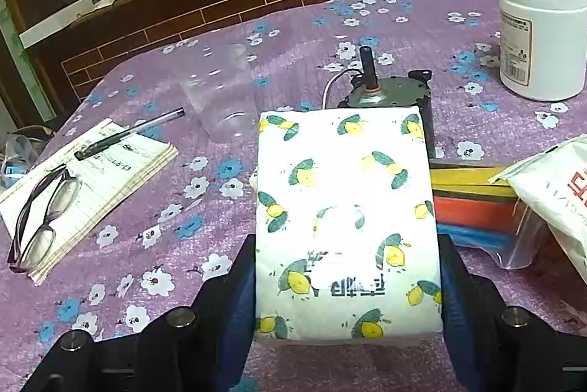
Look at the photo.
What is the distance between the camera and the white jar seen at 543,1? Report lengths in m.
0.256
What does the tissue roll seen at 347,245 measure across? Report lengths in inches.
2.0
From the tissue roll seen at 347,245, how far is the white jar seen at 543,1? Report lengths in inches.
10.2
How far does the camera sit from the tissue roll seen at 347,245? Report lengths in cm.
10.1
